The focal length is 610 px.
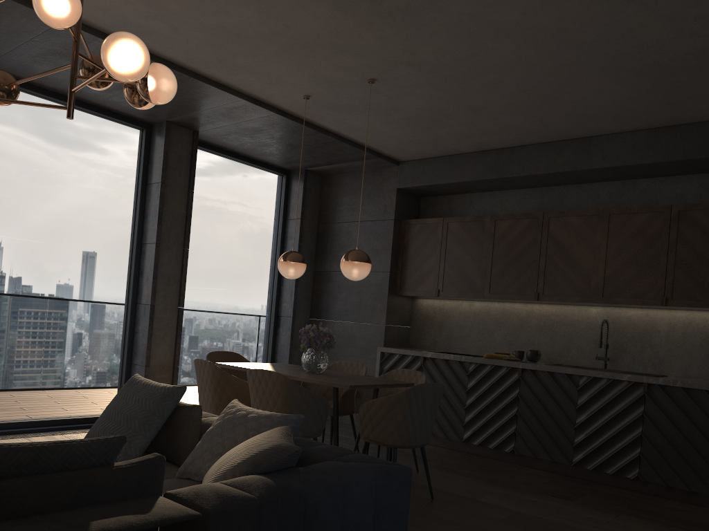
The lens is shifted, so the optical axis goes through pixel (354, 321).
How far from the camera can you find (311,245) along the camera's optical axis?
761cm

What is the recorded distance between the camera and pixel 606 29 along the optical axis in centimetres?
363

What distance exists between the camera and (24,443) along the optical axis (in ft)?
5.75

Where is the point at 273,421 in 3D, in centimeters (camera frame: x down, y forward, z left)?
(47, 288, 38)

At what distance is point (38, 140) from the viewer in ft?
17.5

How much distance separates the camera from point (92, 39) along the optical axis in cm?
425

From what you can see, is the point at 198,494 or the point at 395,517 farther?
the point at 395,517

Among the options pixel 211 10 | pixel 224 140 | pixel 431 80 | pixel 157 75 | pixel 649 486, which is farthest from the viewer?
pixel 224 140

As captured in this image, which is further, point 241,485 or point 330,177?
point 330,177

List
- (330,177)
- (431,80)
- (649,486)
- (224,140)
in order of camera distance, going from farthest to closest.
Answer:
(330,177) > (224,140) > (649,486) > (431,80)

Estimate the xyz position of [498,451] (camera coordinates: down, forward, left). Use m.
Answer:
(1.24, 5.85, -1.37)

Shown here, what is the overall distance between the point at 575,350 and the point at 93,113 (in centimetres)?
511

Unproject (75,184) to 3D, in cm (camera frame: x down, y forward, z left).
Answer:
(-126, 561, 256)

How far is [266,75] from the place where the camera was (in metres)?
4.76

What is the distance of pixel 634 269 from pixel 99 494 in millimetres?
4867

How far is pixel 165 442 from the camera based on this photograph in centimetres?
326

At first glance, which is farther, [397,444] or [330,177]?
[330,177]

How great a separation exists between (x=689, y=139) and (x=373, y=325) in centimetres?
357

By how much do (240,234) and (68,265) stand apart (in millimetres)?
2035

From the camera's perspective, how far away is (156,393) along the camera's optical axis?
3277mm

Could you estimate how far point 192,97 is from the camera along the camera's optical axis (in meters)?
5.24

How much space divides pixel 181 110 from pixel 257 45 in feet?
5.36

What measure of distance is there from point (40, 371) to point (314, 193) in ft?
12.3
